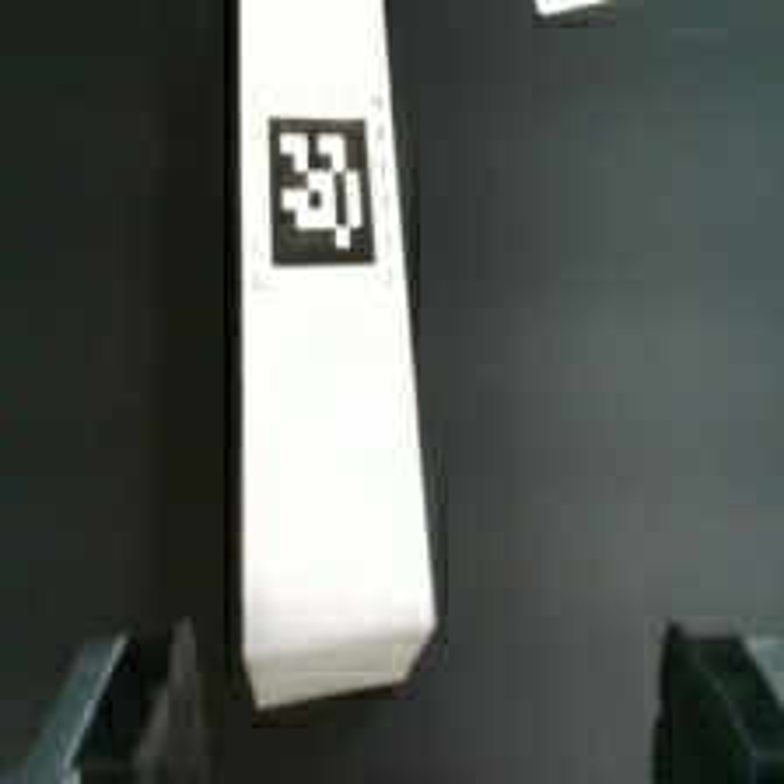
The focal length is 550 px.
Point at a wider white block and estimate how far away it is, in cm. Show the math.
Position in the image: (337, 558)
Edges: (242, 354), (406, 346)
Span in the image = √((406 − 242)² + (354 − 346)²) = 164 px
Actual span ≈ 2.9 cm
Distance from the camera = focal length × actual span / span in the image = 550 × 2.9 / 164 = 9.7 cm
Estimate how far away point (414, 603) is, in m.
0.09
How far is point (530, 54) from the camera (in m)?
0.17
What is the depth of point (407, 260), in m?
0.14
